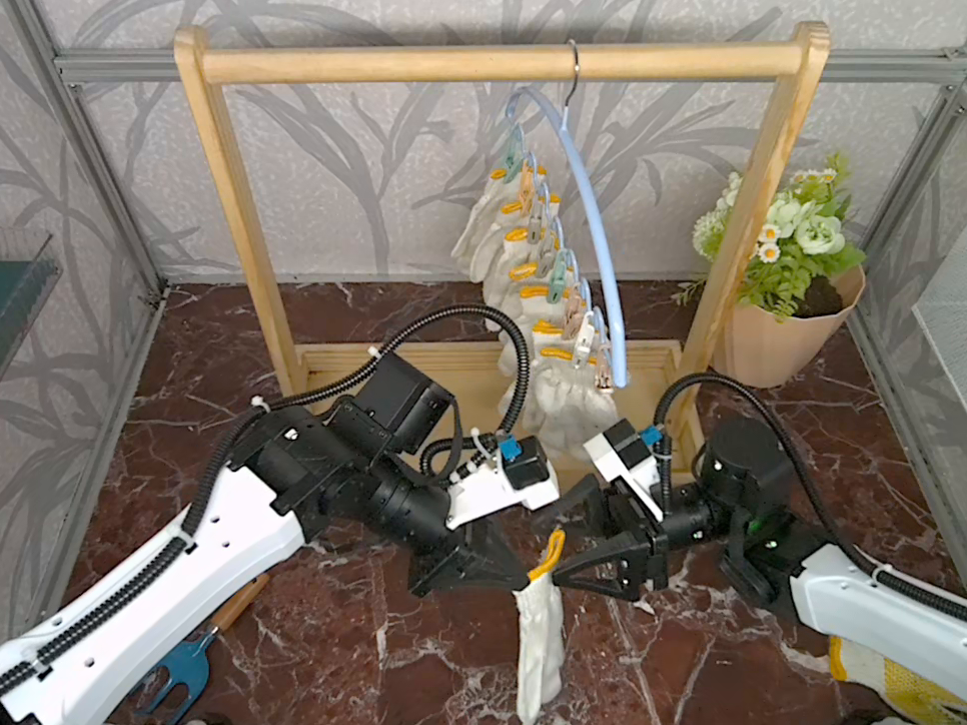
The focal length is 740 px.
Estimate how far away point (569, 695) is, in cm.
82.2
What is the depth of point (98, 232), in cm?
111.3
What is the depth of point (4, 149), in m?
0.895
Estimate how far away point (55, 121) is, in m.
0.992
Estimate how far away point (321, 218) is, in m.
1.181
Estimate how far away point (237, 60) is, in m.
0.613
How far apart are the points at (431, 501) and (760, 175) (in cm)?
42.8
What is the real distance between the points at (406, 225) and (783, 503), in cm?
74.5
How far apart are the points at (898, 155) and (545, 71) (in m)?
0.749
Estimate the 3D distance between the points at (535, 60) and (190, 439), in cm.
72.4
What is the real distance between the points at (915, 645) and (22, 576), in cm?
97.2
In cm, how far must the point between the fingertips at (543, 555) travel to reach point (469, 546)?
12.6
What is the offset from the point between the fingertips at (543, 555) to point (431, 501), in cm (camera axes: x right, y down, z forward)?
-9.7, -6.5, -7.7
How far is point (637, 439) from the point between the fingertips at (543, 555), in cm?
14.2
